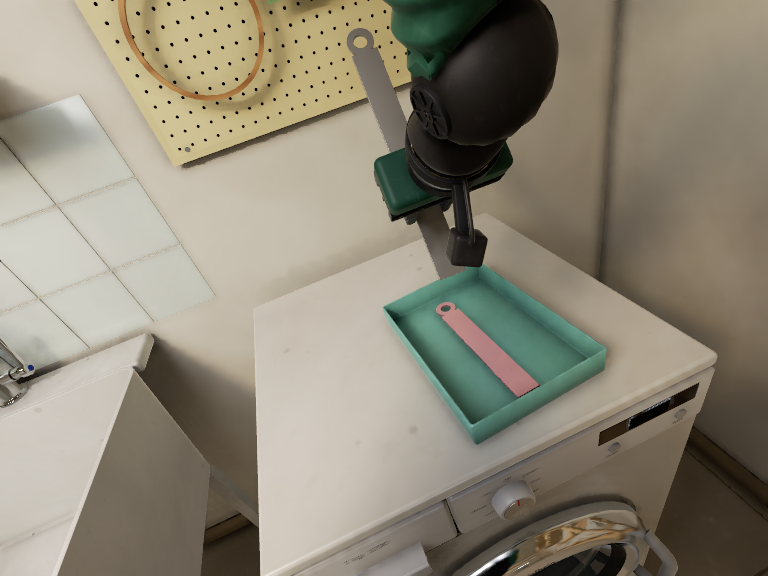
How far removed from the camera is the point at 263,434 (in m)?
0.549

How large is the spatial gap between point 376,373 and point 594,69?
892 mm

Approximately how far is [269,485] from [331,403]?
13.3cm

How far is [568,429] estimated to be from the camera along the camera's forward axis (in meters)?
0.437

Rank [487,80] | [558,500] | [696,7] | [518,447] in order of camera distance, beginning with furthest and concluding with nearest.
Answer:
[696,7] > [558,500] > [518,447] > [487,80]

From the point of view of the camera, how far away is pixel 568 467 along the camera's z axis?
1.578 feet

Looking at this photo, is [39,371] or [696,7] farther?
[39,371]

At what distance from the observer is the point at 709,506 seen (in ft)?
3.347

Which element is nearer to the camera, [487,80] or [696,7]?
[487,80]

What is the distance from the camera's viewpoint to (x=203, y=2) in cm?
60.8

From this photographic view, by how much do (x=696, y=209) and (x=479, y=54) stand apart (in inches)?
38.33

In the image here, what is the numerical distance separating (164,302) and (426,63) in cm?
86.8

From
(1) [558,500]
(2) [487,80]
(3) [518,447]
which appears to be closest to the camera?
(2) [487,80]

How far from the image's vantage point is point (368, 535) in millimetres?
415

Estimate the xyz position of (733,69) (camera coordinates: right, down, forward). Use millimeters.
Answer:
(644, -403, 684)

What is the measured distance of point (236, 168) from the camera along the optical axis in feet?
2.493

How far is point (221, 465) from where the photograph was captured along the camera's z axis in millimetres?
1158

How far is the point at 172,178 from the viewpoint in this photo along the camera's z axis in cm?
73.4

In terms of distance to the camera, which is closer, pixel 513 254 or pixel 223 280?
pixel 513 254

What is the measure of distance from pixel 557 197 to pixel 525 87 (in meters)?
0.989

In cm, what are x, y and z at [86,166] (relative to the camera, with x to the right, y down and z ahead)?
(-54.5, -22.2, 68.0)

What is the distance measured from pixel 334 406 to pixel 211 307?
496 mm

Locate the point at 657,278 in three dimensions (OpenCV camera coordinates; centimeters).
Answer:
(76.2, -2.6, 103.5)
